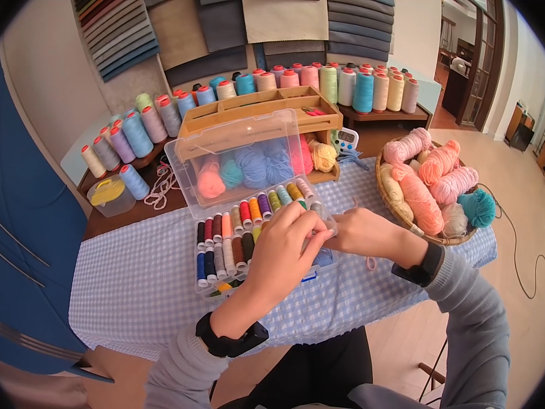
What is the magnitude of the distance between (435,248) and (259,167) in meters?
0.36

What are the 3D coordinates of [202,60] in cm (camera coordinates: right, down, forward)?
(-19.2, -40.5, 46.0)

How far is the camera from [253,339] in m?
0.24

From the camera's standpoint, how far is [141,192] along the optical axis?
49.0 cm

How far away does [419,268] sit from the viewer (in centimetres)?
22.3

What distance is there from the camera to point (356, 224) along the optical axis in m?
0.27

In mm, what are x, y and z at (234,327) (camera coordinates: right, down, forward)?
(-43, 142, 210)

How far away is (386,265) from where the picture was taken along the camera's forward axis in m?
0.34

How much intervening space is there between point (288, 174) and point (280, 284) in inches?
10.54

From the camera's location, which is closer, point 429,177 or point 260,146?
point 429,177

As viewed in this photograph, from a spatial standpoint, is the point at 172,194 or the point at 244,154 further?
the point at 172,194

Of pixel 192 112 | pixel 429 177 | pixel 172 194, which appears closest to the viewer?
pixel 429 177

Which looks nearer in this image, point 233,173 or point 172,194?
point 233,173

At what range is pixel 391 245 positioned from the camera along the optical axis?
25.1 cm

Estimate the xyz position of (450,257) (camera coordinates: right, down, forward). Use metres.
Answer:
(0.245, 0.069, 0.203)

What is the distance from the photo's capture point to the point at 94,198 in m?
0.44

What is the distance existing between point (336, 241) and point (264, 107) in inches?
12.01

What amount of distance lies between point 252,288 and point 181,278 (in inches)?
8.56

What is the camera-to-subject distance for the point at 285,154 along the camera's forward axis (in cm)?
43.7

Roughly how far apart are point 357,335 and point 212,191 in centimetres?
49.9

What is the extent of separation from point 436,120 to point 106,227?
3413mm

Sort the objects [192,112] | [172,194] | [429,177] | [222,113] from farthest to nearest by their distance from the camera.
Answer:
[172,194] → [192,112] → [222,113] → [429,177]

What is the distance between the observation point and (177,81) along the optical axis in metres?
0.51
